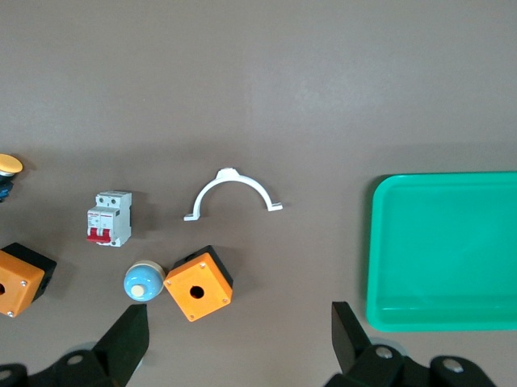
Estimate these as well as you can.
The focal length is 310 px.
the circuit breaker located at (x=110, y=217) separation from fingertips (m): 0.333
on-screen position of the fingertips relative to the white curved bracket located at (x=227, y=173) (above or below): below
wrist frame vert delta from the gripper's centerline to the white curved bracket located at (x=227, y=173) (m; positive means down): -0.056
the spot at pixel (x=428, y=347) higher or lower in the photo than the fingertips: lower
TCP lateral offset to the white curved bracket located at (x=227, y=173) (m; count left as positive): +0.035
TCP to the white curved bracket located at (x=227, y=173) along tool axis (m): 0.310
